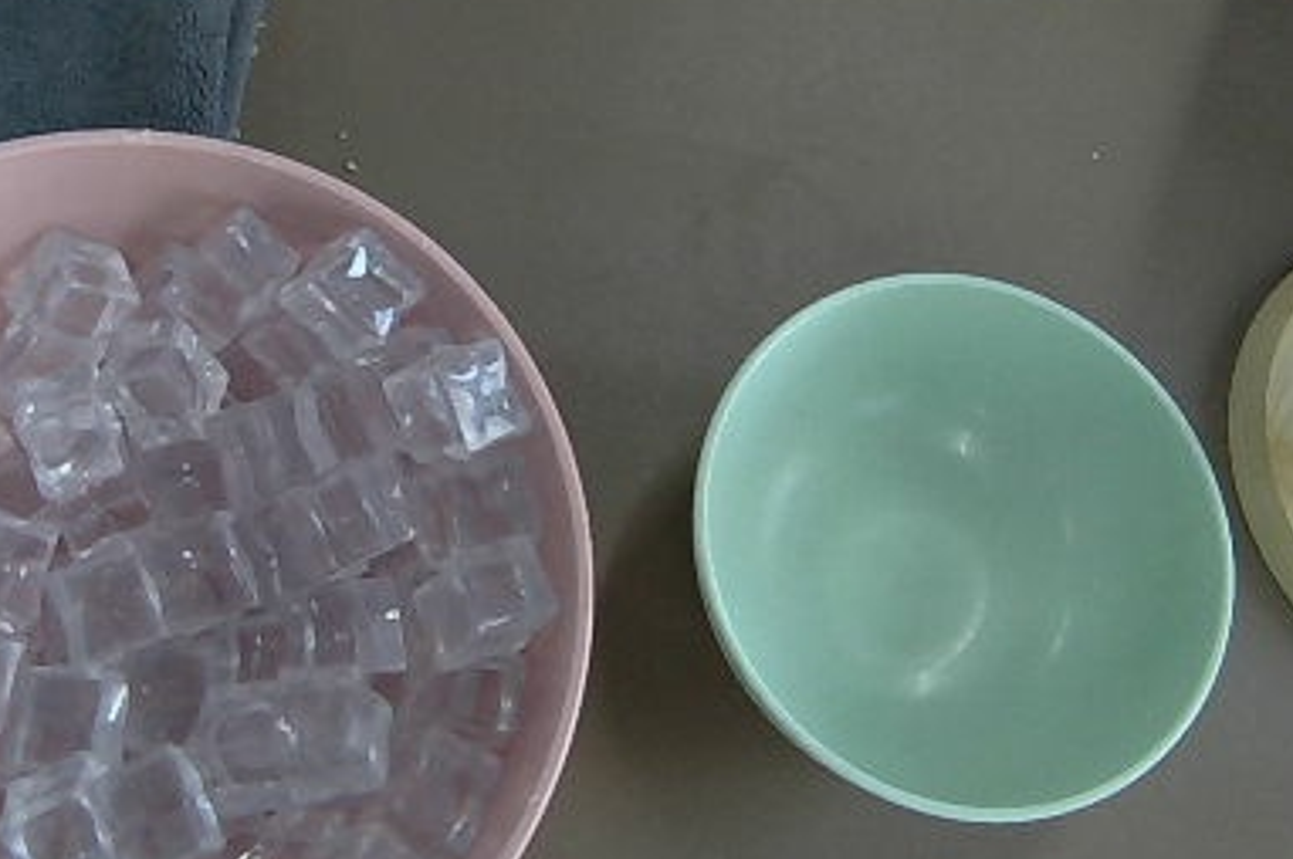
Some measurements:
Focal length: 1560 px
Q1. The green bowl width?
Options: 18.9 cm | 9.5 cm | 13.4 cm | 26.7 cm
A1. 13.4 cm

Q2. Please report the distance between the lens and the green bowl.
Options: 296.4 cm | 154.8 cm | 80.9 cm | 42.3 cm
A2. 42.3 cm

